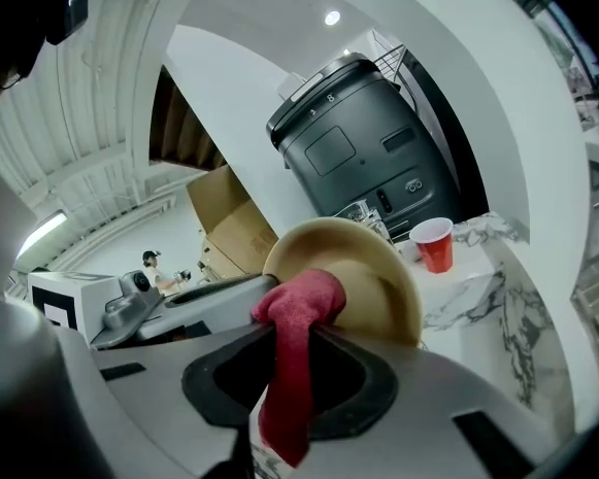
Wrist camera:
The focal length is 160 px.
How far back from the lens is the crumpled red cloth at pixel (295, 297) in millimetres? -> roughly 99 mm
Could you estimate how far the brown cardboard box at pixel (234, 226) is from the camera in millimetres? -> roughly 826 mm
the red plastic cup at pixel (434, 242) further than 480 mm from cam
(Y/N) -> N
Give an estimate of the distance between the brown cardboard box at pixel (234, 226) and the red plastic cup at pixel (434, 242). Use millimetres. -> roughly 854 mm
How far is the surface at (189, 157) beyond the surface at (176, 123) as seen from the camera in millimetres? -> roughly 578 mm
